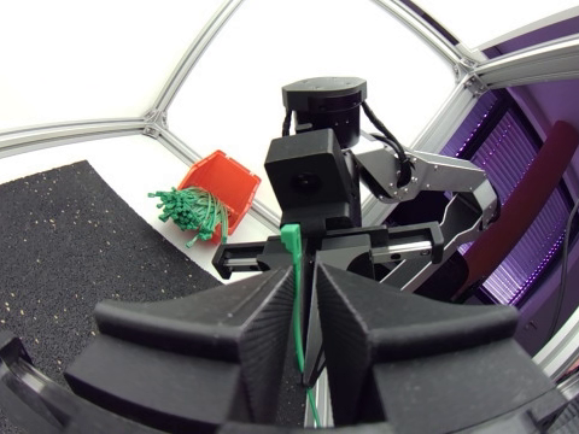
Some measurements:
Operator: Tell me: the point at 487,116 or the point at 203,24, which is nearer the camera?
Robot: the point at 203,24
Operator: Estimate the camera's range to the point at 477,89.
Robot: 60 cm
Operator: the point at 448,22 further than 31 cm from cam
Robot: yep
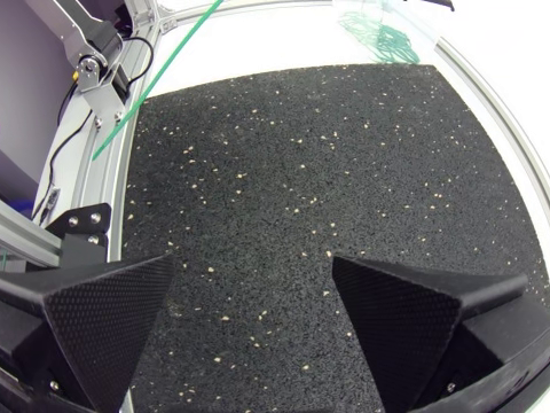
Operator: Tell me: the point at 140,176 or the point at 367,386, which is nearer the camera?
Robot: the point at 367,386
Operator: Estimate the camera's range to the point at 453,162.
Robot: 31 cm
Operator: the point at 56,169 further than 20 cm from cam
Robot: yep
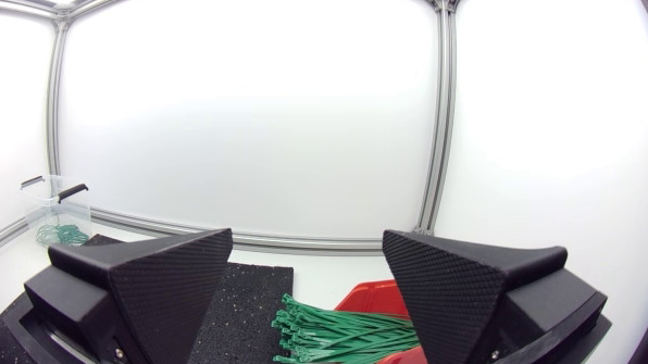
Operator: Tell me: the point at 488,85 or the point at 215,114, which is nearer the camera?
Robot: the point at 488,85
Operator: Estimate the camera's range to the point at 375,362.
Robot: 26 cm
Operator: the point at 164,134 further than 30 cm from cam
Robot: yep
